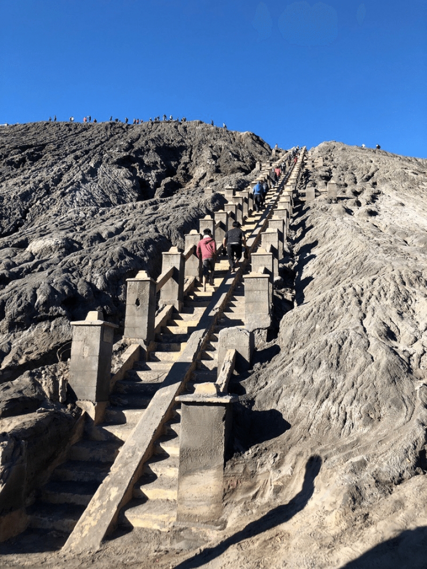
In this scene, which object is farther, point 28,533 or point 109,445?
point 109,445

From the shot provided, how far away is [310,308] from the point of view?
26.4ft

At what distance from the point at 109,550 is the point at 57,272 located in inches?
390

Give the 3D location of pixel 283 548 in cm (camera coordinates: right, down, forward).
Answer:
(67, 254, 446)

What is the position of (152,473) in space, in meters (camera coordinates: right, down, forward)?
(-0.82, 2.57, 6.30)

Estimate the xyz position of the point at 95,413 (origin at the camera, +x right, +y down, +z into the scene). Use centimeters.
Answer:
(-188, 207, 743)

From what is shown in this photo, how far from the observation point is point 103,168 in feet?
121

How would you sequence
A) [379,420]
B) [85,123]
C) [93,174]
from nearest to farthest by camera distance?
1. [379,420]
2. [93,174]
3. [85,123]

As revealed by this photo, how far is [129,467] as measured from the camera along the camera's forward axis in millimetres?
6164

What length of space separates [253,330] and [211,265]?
152 inches

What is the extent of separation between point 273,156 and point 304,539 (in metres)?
45.4

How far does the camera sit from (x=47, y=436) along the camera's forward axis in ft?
21.3

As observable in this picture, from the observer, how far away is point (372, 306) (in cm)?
726

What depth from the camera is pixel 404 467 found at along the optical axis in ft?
15.1

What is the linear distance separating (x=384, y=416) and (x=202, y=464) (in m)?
2.21

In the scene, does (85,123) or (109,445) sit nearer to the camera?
(109,445)

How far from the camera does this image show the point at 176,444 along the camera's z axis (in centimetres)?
662

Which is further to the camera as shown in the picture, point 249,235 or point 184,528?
point 249,235

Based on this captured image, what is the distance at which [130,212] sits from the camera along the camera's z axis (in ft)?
70.7

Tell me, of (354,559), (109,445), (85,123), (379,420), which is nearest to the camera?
(354,559)

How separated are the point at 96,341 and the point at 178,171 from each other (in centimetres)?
4014

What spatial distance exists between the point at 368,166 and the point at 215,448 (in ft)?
103

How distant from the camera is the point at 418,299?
7.27m
